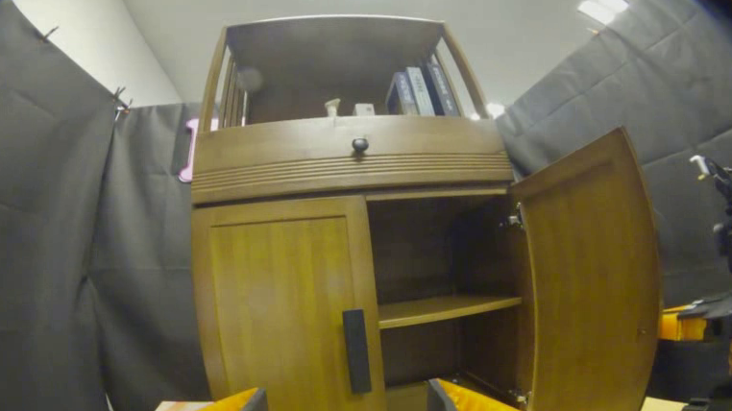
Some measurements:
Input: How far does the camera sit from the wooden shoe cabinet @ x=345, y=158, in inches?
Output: Approx. 21.2 in.
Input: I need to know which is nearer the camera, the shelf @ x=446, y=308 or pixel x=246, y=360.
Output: Pixel x=246, y=360.
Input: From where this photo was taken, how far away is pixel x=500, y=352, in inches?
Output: Approx. 23.4 in.
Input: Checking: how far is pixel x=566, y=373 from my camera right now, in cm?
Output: Approx. 36.7 cm.
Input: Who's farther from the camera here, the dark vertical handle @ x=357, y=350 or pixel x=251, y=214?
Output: Pixel x=251, y=214.
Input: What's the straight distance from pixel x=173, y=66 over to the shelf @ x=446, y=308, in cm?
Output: Approx. 266.5 cm.
